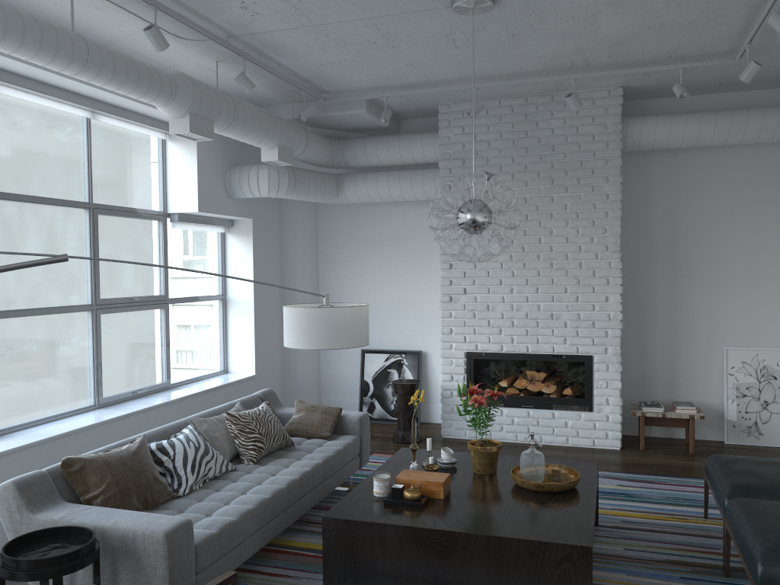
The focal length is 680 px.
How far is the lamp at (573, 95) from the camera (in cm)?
539.7
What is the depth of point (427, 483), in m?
3.696
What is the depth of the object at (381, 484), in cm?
371.4
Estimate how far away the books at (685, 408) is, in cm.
609.7
